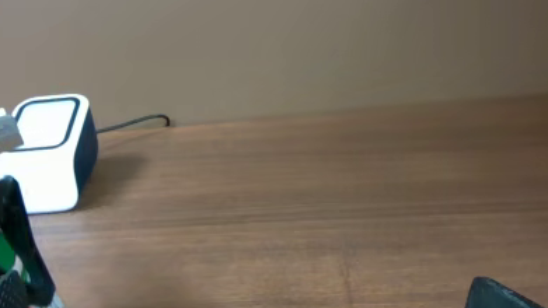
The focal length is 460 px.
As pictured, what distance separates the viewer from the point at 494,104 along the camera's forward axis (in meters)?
0.627

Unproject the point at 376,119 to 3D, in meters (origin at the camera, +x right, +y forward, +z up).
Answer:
(0.135, 0.612, 0.046)

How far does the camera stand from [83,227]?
439 mm

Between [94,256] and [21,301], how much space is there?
0.331 metres

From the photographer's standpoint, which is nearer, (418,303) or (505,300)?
(505,300)

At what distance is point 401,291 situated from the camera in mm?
344

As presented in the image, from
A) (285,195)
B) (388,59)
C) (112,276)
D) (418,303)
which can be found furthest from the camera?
(388,59)

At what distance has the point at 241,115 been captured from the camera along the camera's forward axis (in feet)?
2.093

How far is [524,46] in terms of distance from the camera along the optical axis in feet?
1.999

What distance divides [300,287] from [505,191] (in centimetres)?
23.1

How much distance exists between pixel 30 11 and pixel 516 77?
0.648 metres

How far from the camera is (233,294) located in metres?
0.351

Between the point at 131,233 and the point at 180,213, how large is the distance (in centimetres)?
5.1

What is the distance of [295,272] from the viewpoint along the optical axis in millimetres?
369

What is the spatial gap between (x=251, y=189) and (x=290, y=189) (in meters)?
0.041

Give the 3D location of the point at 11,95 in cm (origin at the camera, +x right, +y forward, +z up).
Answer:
(-36.4, 60.4, 8.0)

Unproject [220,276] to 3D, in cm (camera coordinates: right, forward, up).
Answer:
(-4.3, 36.9, -9.8)

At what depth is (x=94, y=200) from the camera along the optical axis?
481 millimetres

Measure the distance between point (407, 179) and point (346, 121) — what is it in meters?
0.157

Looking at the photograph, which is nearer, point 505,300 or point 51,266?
point 505,300

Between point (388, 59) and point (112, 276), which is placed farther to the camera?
point (388, 59)

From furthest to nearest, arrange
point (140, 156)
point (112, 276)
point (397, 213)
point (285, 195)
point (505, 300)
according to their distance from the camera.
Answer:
point (140, 156) > point (285, 195) > point (397, 213) > point (112, 276) > point (505, 300)

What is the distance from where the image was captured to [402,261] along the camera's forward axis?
37.2cm
